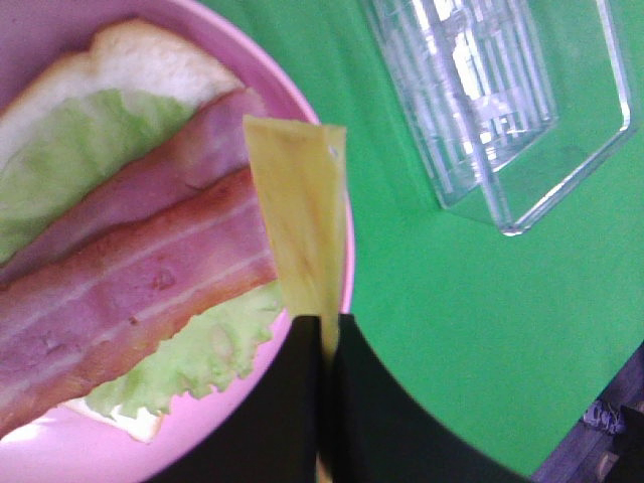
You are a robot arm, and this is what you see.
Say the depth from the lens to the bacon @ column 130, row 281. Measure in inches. about 6.5in
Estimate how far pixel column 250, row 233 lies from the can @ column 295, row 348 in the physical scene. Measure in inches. no can visible
